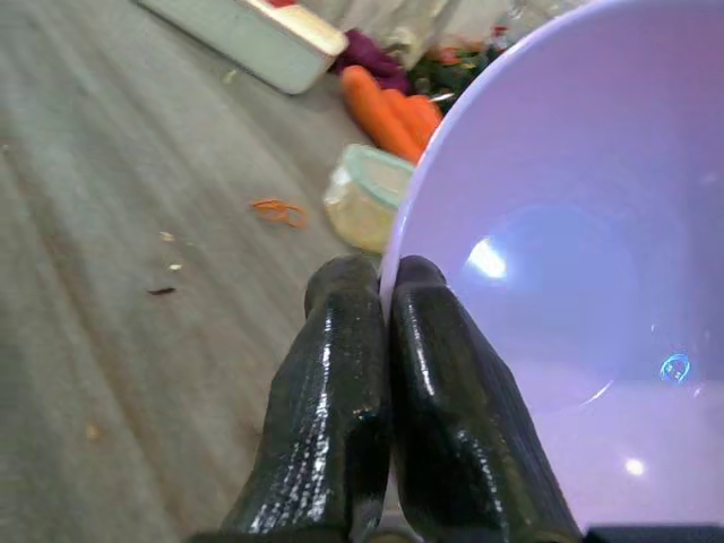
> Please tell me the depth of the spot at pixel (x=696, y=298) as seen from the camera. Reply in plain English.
The camera is separated from the spot at pixel (x=696, y=298) by 13.5 cm.
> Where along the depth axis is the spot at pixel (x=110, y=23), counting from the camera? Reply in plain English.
The camera's distance to the spot at pixel (x=110, y=23) comes out to 34.3 cm.
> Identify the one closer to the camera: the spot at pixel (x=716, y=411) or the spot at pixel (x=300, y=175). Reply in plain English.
Of the spot at pixel (x=716, y=411) and the spot at pixel (x=300, y=175), the camera is closer to the spot at pixel (x=716, y=411).
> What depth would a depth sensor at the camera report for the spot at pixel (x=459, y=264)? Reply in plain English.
The depth of the spot at pixel (x=459, y=264) is 11.8 cm.
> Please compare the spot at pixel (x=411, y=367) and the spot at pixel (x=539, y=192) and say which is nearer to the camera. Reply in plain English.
Weighing the spot at pixel (x=411, y=367) against the spot at pixel (x=539, y=192) for camera distance, the nearer is the spot at pixel (x=411, y=367).
